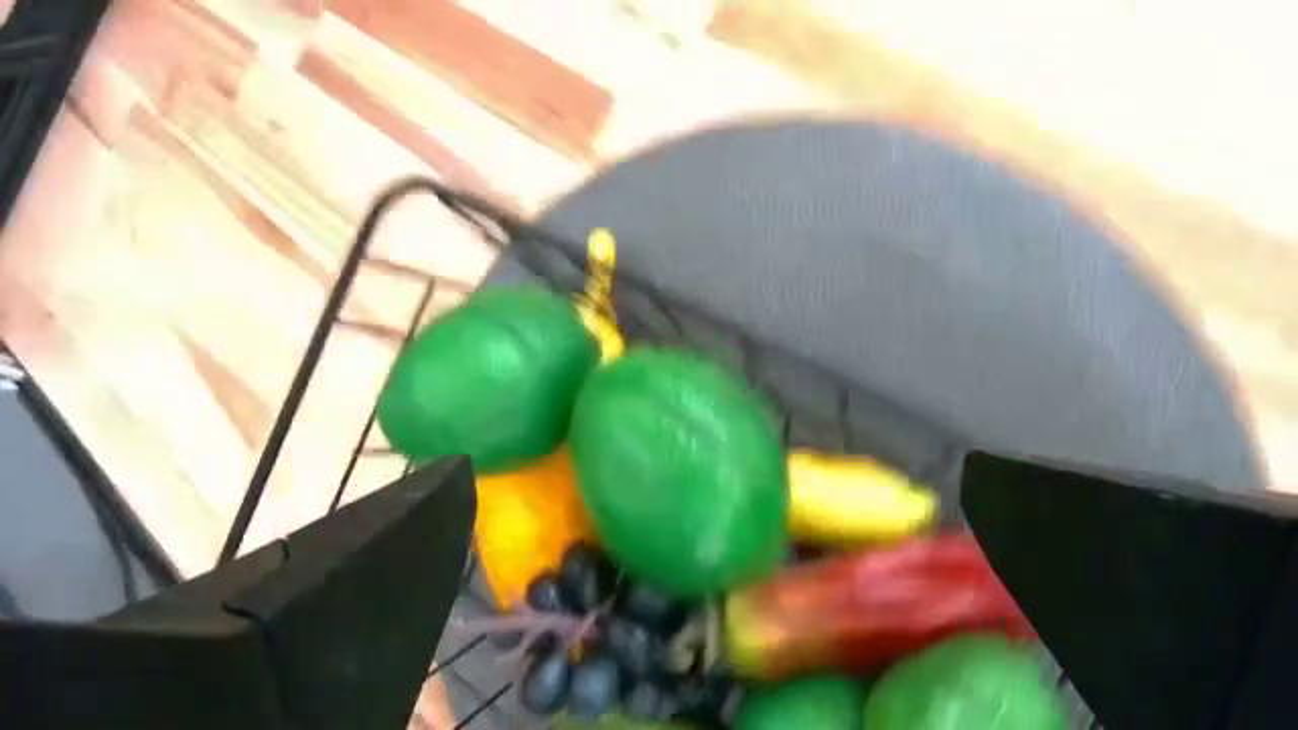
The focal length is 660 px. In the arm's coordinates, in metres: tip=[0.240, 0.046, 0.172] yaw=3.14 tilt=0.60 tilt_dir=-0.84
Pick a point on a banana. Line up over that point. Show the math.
Banana: at (852, 497)
Where the gripper would land: (869, 437)
Gap right in the image ≈ -0.001 m
Gap up in the image ≈ -0.020 m
Image right, in the arm's axes = (cos(yaw), sin(yaw)) = (cos(3.14), sin(3.14)) = (-1.000, 0.002)
Image up, in the arm's axes = (-sin(yaw), cos(yaw)) = (-0.002, -1.000)
Move = gap right × image right + gap up × image up = -0.001 × (-1.000, 0.002) + (-0.020) × (-0.002, -1.000) = (0.001, 0.020) m
Target = tip + move = (0.240, 0.046) + (0.001, 0.020) = (0.241, 0.066) m
Distance to move = √(0.001² + 0.020²) = 0.02002 m
Lined up to begin with (within 0.02 m)? 0.02002 ≥ 0.02, so no
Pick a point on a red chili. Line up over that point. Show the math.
Red chili: at (873, 597)
Where the gripper would land: (869, 437)
Gap right in the image ≈ 0.010 m
Gap up in the image ≈ -0.046 m
Image right, in the arm's axes = (cos(yaw), sin(yaw)) = (cos(3.14), sin(3.14)) = (-1.000, 0.002)
Image up, in the arm's axes = (-sin(yaw), cos(yaw)) = (-0.002, -1.000)
Move = gap right × image right + gap up × image up = 0.010 × (-1.000, 0.002) + (-0.046) × (-0.002, -1.000) = (-0.010, 0.046) m
Target = tip + move = (0.240, 0.046) + (-0.010, 0.046) = (0.230, 0.092) m
Distance to move = √((-0.010)² + 0.046²) = 0.047 m
Lined up to begin with (within 0.02 m)? 0.047 ≥ 0.02, so no
